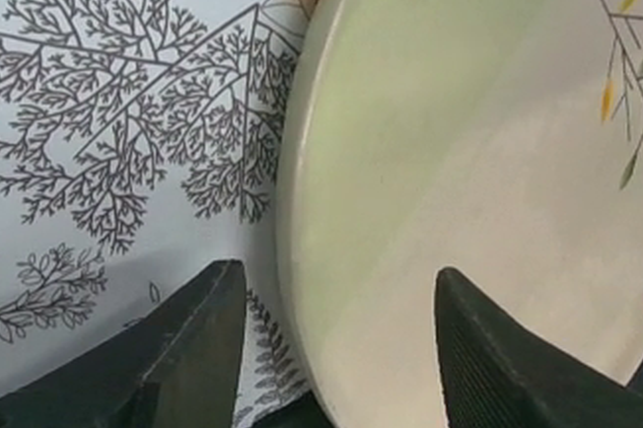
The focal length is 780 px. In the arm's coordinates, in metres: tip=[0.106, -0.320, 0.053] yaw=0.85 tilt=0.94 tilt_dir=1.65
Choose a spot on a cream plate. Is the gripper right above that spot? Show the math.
Cream plate: pixel (507, 113)
Spot straight below the gripper: (230, 242)
Offset right in the picture ≈ 0.093 m
Offset up in the picture ≈ 0.020 m
Picture right, in the arm's axes = (cos(yaw), sin(yaw)) = (cos(0.85), sin(0.85)) = (0.660, 0.751)
Picture up, in the arm's axes = (-sin(yaw), cos(yaw)) = (-0.751, 0.660)
Move = offset right * picture right + offset up * picture up = 0.093 * (0.660, 0.751) + 0.020 * (-0.751, 0.660) = (0.046, 0.083) m
Target = tip + move = (0.106, -0.320) + (0.046, 0.083) = (0.152, -0.237) m
Distance to move = sqrt(0.046^2 + 0.083^2) = 0.095 m
Lined up (within 0.02 m)? 0.095 >= 0.02, so no
